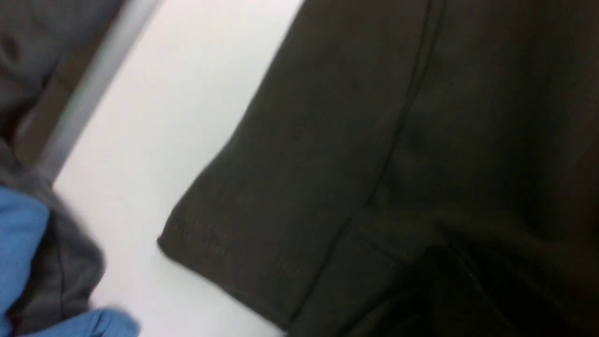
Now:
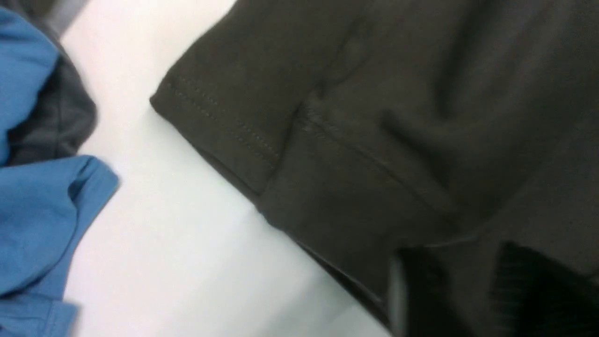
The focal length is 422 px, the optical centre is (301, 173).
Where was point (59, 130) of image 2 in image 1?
[62, 289]
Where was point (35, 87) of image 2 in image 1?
[27, 258]
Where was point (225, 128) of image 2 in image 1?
[244, 263]
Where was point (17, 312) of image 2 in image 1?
out of view
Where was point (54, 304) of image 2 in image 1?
out of view
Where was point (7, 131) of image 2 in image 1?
[4, 311]
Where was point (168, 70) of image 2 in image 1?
[173, 209]
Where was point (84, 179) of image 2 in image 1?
[97, 335]
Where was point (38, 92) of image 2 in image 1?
[31, 260]
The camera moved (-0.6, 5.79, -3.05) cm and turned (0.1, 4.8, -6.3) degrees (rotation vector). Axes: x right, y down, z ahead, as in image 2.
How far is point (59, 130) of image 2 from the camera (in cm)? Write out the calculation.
Match in image 1: (62, 289)
Lens distortion: small
With the camera's turn undone = (62, 289) rotated by (-0.1, -4.8, 6.3) degrees = (1, 266)
Parallax in y = 266 − 130 = 136 px
Pixels from centre = 266 − 173 = 93 px
Depth = (focal length × move down − pixels from centre × move ahead) / parallax = (422 × 5.79 − 93 × (-3.05)) / 136 = (2443.38 − (-283.65)) / 136 = 2727.03 / 136 = 20.1 cm
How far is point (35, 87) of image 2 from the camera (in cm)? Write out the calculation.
Match in image 1: (27, 258)
Lens distortion: small
With the camera's turn undone = (27, 258) rotated by (-0.1, -4.8, 6.3) degrees = (-35, 230)
Parallax in y = 230 − 87 = 143 px
Pixels from centre = 230 − 173 = 57 px
Depth = (focal length × move down − pixels from centre × move ahead) / parallax = (422 × 5.79 − 57 × (-3.05)) / 143 = (2443.38 − (-173.85)) / 143 = 2617.23 / 143 = 18.3 cm
